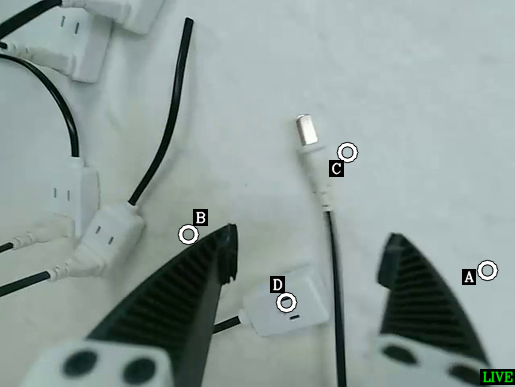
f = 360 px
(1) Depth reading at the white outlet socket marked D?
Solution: 8.8 inches
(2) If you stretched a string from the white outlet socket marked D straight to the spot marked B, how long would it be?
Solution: 3.1 inches
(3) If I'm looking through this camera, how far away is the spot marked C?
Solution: 7.9 inches
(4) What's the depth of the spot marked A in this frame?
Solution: 7.4 inches
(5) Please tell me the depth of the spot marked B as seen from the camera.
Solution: 9.8 inches
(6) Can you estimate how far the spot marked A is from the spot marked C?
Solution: 3.7 inches
